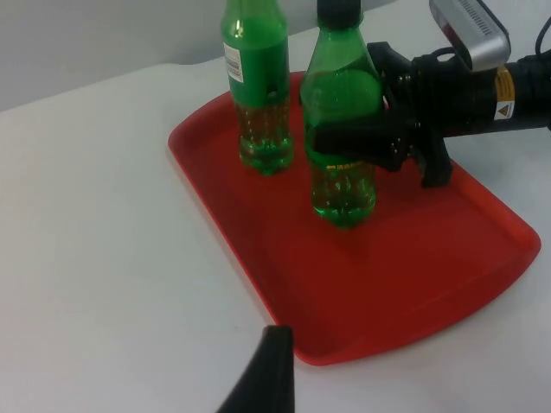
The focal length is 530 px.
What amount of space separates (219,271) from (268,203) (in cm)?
9.8

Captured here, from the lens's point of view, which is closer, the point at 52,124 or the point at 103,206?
the point at 103,206

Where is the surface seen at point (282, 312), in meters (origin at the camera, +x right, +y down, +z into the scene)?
(0.006, 0.093, 0.465)

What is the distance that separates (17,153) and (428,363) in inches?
20.36

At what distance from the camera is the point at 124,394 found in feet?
1.396

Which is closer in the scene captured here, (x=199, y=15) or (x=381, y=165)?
(x=381, y=165)

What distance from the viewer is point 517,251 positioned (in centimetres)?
50.2

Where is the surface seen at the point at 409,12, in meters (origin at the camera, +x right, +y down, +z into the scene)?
(0.208, -0.301, 0.833)

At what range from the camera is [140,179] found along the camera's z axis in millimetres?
600

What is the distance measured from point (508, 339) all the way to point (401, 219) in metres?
0.151

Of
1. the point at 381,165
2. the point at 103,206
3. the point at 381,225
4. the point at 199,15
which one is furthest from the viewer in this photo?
the point at 199,15

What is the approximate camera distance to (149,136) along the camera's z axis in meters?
0.651

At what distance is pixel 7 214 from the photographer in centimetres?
57.2

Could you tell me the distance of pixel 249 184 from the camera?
58.3 centimetres

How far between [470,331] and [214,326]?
219 mm

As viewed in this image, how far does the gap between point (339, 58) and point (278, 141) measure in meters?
0.170

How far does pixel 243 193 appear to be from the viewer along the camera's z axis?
0.573m

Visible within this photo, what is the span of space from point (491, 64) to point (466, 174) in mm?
218

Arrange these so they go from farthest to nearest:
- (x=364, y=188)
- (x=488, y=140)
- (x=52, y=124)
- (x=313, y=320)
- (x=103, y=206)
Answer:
(x=52, y=124) > (x=488, y=140) > (x=103, y=206) > (x=364, y=188) > (x=313, y=320)

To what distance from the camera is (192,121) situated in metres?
0.633

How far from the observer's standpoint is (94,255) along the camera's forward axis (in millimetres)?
526

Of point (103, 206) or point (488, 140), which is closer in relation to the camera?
point (103, 206)

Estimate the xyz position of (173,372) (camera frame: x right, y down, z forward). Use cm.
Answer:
(-8.4, 13.7, 43.6)
